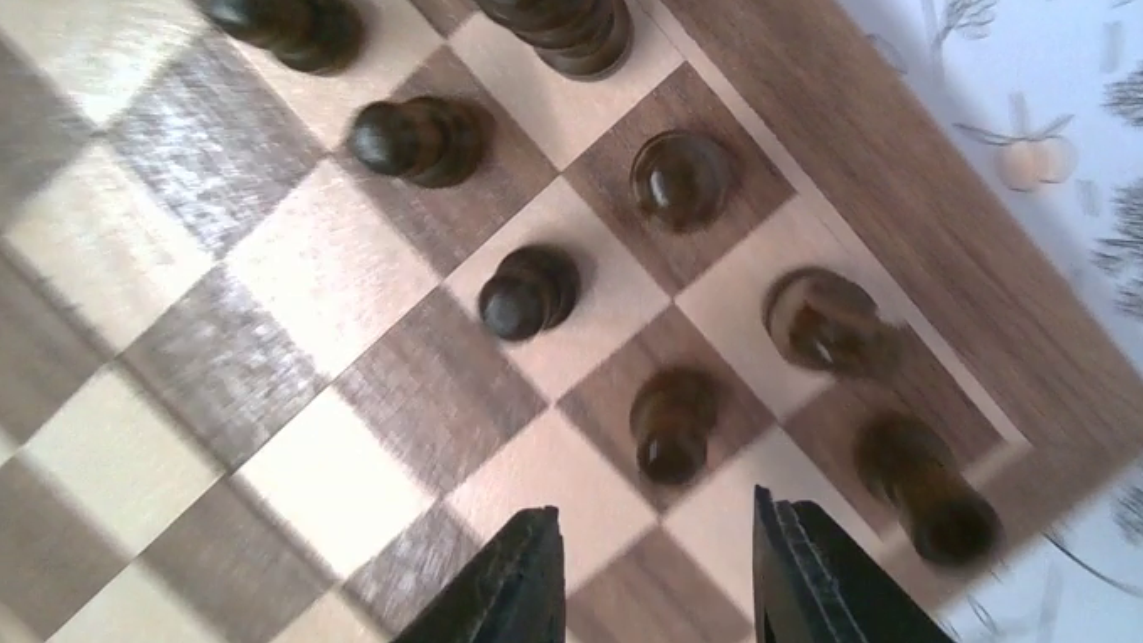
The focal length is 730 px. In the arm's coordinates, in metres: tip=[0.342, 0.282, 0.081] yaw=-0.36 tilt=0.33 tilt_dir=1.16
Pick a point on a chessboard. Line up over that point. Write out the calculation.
Chessboard: pixel (251, 433)
Spot straight below the gripper: (672, 496)
Gap right in the image ≈ -0.081 m
Gap up in the image ≈ 0.003 m
Image right, in the arm's axes = (cos(yaw), sin(yaw)) = (cos(-0.36), sin(-0.36)) = (0.936, -0.352)
Image up, in the arm's axes = (-sin(yaw), cos(yaw)) = (0.352, 0.936)
Move = gap right * image right + gap up * image up = -0.081 * (0.936, -0.352) + 0.003 * (0.352, 0.936) = (-0.075, 0.031) m
Target = tip + move = (0.342, 0.282) + (-0.075, 0.031) = (0.267, 0.313) m
Distance to move = sqrt((-0.075)^2 + 0.031^2) = 0.081 m
Lined up to begin with (within 0.02 m)? 0.081 >= 0.02, so no
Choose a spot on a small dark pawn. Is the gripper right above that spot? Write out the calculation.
Small dark pawn: pixel (290, 17)
Spot straight below the gripper: (672, 496)
Gap right in the image ≈ -0.057 m
Gap up in the image ≈ 0.075 m
Image right, in the arm's axes = (cos(yaw), sin(yaw)) = (cos(-0.36), sin(-0.36)) = (0.936, -0.352)
Image up, in the arm's axes = (-sin(yaw), cos(yaw)) = (0.352, 0.936)
Move = gap right * image right + gap up * image up = -0.057 * (0.936, -0.352) + 0.075 * (0.352, 0.936) = (-0.027, 0.090) m
Target = tip + move = (0.342, 0.282) + (-0.027, 0.090) = (0.315, 0.372) m
Distance to move = sqrt((-0.027)^2 + 0.090^2) = 0.094 m
Lined up (within 0.02 m)? 0.094 >= 0.02, so no
